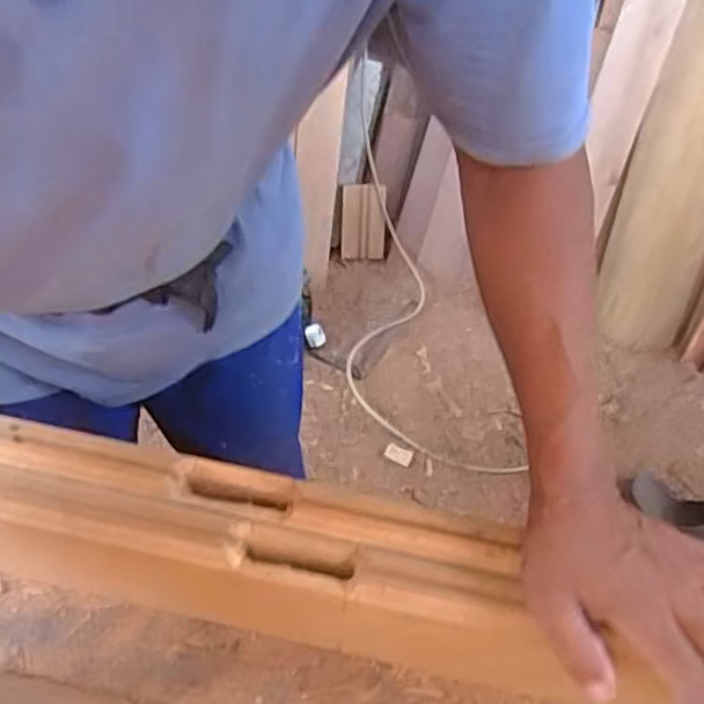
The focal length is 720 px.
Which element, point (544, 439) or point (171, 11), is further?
point (544, 439)

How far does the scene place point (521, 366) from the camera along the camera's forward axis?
45.5 centimetres

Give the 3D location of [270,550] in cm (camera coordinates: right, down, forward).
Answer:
(-5.3, 13.0, 47.2)

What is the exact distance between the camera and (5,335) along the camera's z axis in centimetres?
55.9

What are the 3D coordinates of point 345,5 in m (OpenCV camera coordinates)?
(-0.003, -0.155, 0.324)

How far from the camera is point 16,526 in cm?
46.4

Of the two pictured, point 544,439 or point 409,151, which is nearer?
point 544,439

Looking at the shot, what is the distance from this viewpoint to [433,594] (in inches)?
17.48

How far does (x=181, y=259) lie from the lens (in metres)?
0.477

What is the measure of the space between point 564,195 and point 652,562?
0.742 feet

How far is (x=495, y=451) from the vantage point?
1.398m

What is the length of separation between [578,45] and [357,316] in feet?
4.198

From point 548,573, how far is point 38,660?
0.355 metres

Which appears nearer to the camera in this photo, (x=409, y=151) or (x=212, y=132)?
(x=212, y=132)

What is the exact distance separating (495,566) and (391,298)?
126.3 centimetres

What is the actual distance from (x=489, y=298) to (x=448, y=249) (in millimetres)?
1267

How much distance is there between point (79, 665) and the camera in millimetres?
505

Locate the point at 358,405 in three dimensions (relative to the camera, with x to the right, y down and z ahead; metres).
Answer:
(0.013, 0.107, 1.435)

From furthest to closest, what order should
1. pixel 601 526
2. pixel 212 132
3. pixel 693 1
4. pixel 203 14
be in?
pixel 693 1, pixel 601 526, pixel 212 132, pixel 203 14

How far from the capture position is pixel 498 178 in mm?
447

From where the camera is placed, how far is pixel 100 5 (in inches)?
9.83

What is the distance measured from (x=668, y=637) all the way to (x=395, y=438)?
1.005 m

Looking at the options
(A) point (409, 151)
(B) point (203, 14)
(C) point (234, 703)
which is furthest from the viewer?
(A) point (409, 151)
